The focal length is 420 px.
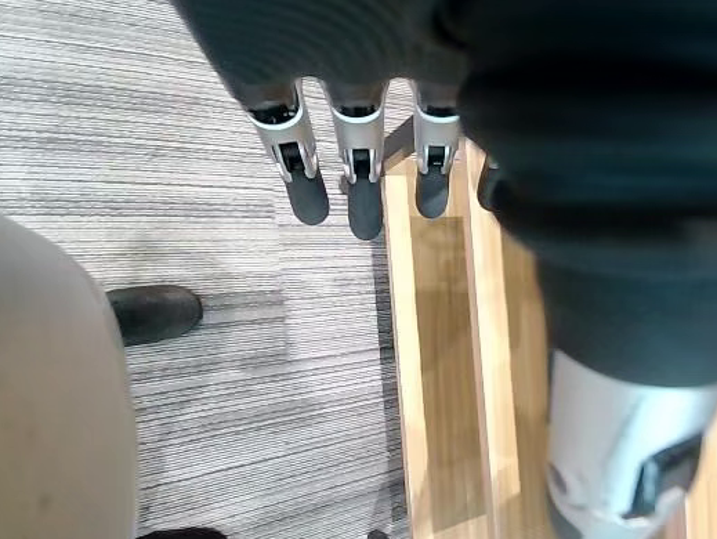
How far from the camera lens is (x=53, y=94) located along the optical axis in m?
0.48

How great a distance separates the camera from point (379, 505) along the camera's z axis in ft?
1.91

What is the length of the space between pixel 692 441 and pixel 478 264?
10.69 inches

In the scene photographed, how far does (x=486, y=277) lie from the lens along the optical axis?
324 mm

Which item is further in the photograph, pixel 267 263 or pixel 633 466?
pixel 267 263

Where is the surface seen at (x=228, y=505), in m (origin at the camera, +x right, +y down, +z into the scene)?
(-0.161, 0.294, 0.510)

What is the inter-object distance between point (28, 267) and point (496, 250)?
0.29 meters

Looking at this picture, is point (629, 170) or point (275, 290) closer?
point (629, 170)

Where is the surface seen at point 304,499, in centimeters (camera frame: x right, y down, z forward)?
(-7.2, 30.8, 54.4)

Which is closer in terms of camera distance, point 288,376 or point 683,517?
point 683,517

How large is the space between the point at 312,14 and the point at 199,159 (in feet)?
1.70

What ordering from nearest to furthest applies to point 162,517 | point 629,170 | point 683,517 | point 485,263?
point 629,170 < point 683,517 < point 485,263 < point 162,517

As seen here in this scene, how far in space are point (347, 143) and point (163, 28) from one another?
0.51 meters

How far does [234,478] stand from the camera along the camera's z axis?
51.4 centimetres

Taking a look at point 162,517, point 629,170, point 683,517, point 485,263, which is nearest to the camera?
point 629,170

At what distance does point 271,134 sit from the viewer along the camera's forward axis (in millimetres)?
125

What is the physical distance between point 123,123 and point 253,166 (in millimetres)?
148

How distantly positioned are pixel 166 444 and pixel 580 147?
0.56 m

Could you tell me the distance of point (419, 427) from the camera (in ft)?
1.65

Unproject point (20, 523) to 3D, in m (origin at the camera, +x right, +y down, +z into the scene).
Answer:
(-0.090, 0.068, 0.110)

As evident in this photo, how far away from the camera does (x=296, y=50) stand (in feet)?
0.22

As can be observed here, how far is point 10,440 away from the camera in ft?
0.38

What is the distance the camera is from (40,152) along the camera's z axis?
474 millimetres
